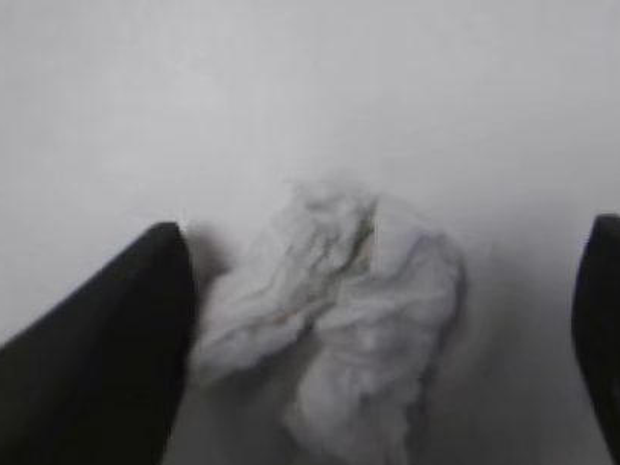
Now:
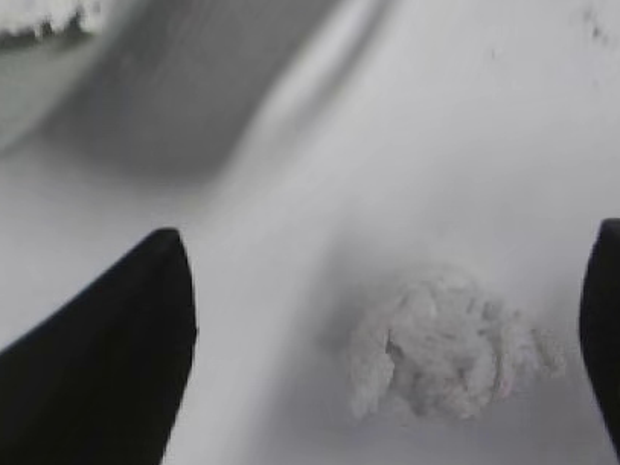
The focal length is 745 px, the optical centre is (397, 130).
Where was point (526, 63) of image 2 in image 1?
out of view
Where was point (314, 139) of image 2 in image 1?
out of view
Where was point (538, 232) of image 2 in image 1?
out of view
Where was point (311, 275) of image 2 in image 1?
out of view
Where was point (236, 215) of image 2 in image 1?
out of view
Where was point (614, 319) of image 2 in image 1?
on the gripper
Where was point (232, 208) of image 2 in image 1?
out of view
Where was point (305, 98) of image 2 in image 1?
out of view
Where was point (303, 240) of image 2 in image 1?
out of view
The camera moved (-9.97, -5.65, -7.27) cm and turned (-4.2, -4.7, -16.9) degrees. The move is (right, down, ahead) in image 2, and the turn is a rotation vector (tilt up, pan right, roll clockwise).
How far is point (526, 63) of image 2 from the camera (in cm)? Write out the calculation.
Match in image 1: out of view, so can't triangulate
Depth by eye ≈ 20.1 cm
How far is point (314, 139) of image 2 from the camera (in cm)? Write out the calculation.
Match in image 1: out of view, so can't triangulate
Depth by eye ≈ 20.0 cm
